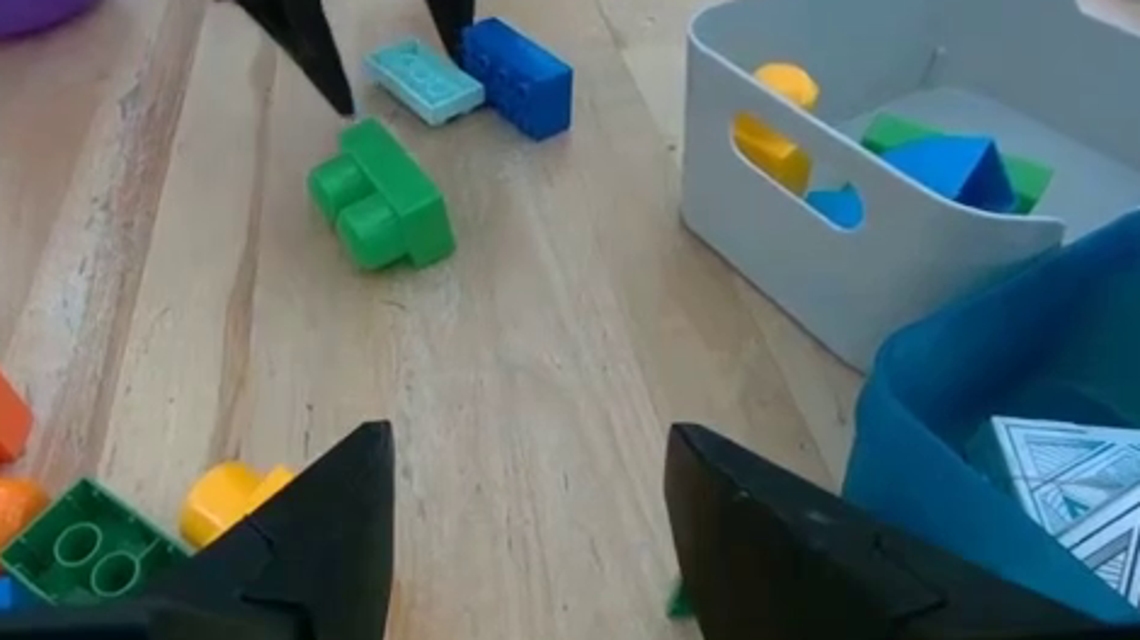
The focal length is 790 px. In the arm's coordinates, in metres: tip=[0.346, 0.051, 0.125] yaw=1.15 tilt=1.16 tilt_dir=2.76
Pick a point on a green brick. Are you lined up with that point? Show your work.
Green brick: pixel (382, 197)
Where the gripper would land, going straight down: below the picture
Gap right in the picture ≈ -0.051 m
Gap up in the picture ≈ 0.184 m
Picture right, in the arm's axes = (cos(yaw), sin(yaw)) = (cos(1.15), sin(1.15)) = (0.408, 0.913)
Picture up, in the arm's axes = (-sin(yaw), cos(yaw)) = (-0.913, 0.408)
Move = gap right × picture right + gap up × picture up = -0.051 × (0.408, 0.913) + 0.184 × (-0.913, 0.408) = (-0.189, 0.029) m
Target = tip + move = (0.346, 0.051) + (-0.189, 0.029) = (0.157, 0.080) m
Distance to move = √((-0.189)² + 0.029²) = 0.191 m
Lined up (within 0.02 m)? 0.191 ≥ 0.02, so no
